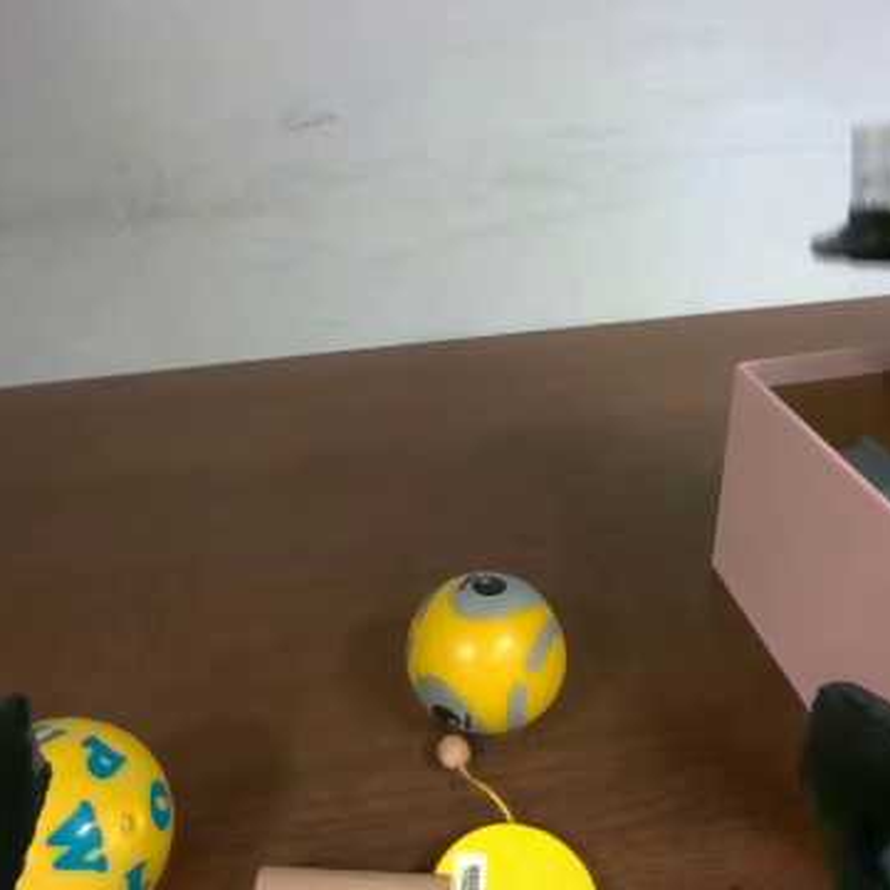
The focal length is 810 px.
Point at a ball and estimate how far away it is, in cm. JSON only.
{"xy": [485, 641], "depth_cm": 27.0}
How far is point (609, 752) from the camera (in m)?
0.289
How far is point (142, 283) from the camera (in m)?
0.589
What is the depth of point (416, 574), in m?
0.384
